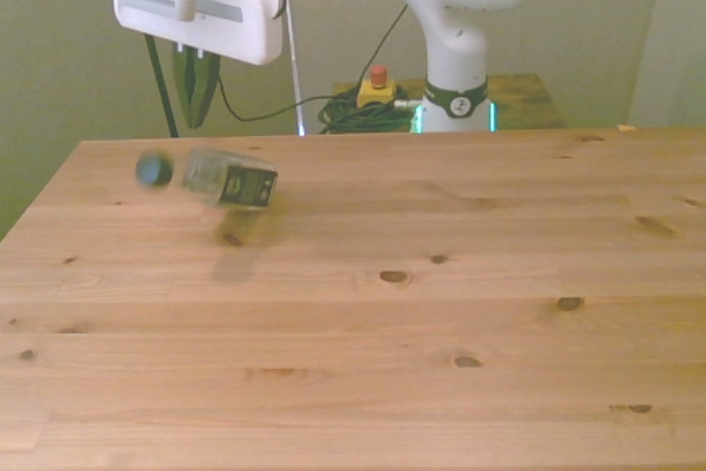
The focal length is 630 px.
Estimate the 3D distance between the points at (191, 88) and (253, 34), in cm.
11.6
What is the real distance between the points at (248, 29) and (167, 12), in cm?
10.2
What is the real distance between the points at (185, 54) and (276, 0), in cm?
13.2
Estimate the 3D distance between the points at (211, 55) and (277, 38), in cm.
8.3
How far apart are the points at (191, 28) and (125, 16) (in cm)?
9.1
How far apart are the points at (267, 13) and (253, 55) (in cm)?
4.7
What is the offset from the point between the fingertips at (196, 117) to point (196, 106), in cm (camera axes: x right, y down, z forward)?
0.6, -1.1, -2.1
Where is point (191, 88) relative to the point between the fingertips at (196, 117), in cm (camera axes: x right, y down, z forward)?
0.2, -3.0, -2.8
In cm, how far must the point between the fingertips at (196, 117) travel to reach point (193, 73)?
5.8
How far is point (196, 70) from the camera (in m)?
0.685
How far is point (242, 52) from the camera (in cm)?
64.1
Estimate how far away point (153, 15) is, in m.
0.673
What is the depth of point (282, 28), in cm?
64.2
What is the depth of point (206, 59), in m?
0.673
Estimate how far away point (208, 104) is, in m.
0.719
